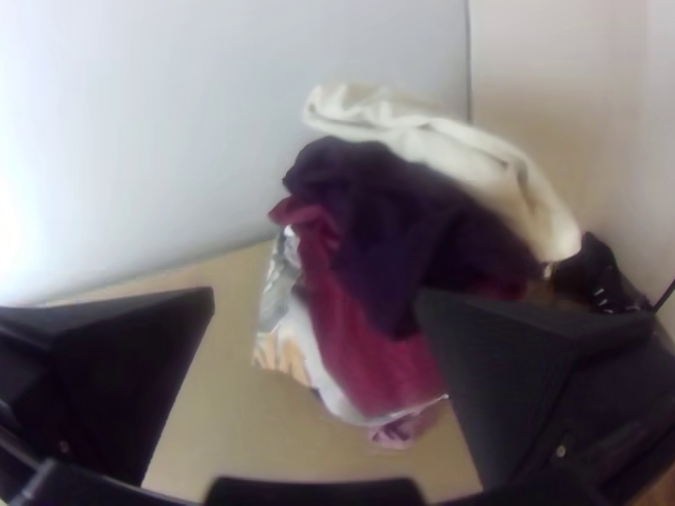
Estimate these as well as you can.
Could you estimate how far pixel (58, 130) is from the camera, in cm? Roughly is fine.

39

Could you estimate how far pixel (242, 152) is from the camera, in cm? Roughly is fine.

54

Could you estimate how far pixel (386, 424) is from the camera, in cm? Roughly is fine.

30

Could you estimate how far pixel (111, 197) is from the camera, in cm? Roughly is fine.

51

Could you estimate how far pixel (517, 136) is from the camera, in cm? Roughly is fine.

62

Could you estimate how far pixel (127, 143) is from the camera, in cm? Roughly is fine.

46

